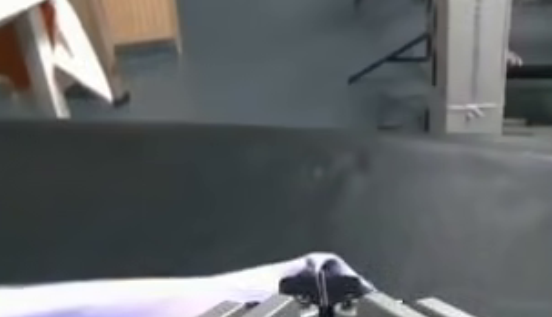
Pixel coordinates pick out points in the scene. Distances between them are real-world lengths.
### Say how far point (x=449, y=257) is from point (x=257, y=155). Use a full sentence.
The distance of point (x=449, y=257) from point (x=257, y=155) is about 17.8 centimetres.

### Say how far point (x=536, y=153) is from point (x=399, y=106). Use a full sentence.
The distance of point (x=536, y=153) from point (x=399, y=106) is about 176.8 centimetres.

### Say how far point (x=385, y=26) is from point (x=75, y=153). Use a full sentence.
The distance of point (x=385, y=26) from point (x=75, y=153) is about 254.7 centimetres.

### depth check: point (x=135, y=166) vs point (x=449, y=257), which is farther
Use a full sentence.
As for point (x=135, y=166) and point (x=449, y=257), the farther away is point (x=135, y=166).

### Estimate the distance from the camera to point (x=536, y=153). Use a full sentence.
By my estimate, point (x=536, y=153) is 44.1 centimetres from the camera.

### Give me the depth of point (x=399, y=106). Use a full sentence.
Looking through the camera, point (x=399, y=106) is about 218.0 centimetres away.

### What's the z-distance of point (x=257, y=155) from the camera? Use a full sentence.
Along the camera's viewing axis, point (x=257, y=155) is 47.9 centimetres out.

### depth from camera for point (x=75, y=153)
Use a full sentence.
The image puts point (x=75, y=153) at a depth of 50.7 centimetres.

